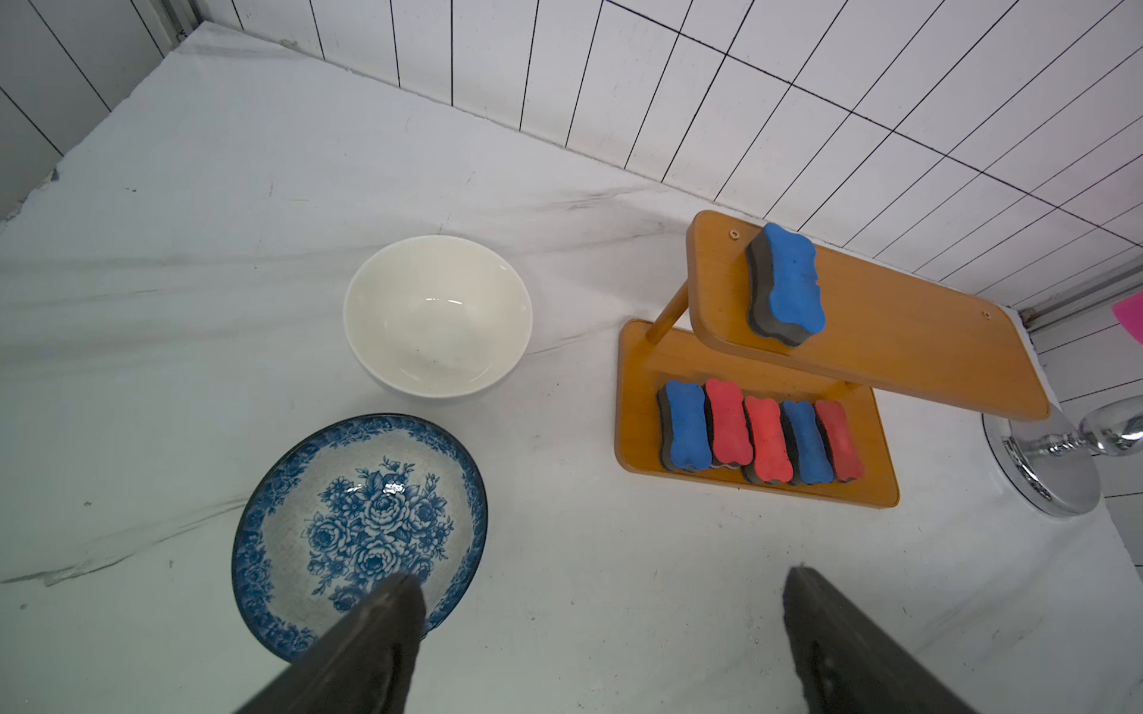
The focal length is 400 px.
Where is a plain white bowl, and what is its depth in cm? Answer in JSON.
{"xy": [438, 303], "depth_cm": 32.2}
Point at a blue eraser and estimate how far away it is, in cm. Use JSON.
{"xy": [799, 417], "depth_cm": 36.3}
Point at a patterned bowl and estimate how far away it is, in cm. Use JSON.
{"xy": [371, 504], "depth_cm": 25.5}
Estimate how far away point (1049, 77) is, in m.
0.390
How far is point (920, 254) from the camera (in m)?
0.585
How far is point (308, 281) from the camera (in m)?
0.310
